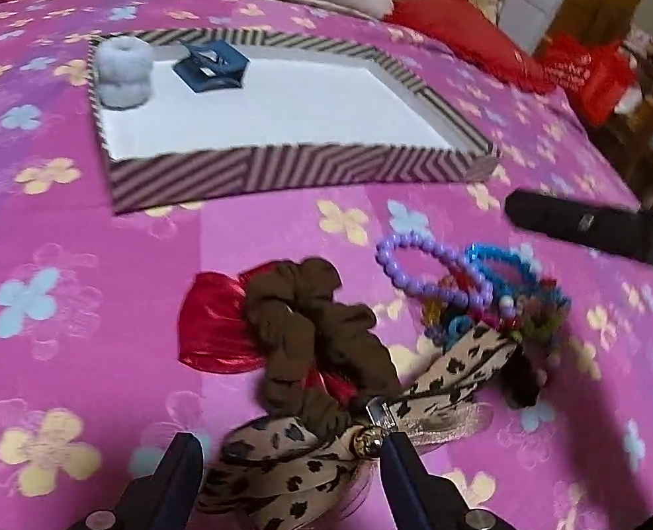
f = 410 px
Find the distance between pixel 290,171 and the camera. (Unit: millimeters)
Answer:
250
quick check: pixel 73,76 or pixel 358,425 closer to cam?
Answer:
pixel 358,425
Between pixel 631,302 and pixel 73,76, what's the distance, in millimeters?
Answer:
612
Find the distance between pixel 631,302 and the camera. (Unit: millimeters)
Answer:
364
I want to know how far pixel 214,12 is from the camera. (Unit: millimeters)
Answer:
514
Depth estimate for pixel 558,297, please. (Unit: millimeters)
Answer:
279
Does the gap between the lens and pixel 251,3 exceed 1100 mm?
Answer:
No
